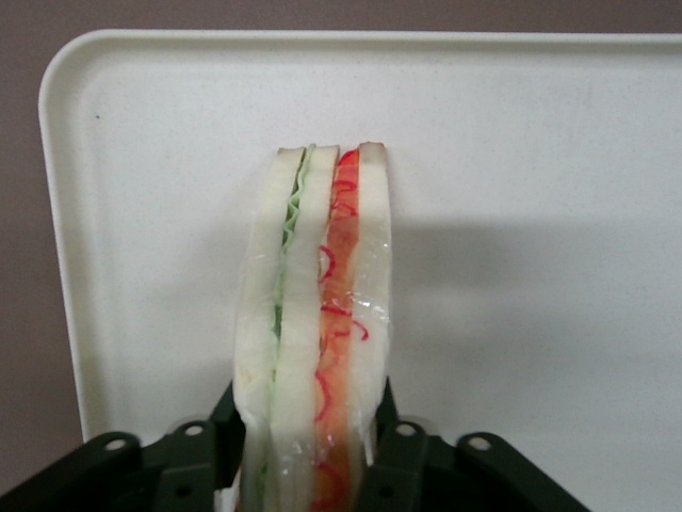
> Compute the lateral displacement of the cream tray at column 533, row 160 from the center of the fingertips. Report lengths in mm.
96mm right, approximately.
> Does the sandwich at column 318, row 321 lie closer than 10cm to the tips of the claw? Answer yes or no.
Yes
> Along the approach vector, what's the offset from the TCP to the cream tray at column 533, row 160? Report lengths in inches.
Roughly 1.3in ahead of the tips.
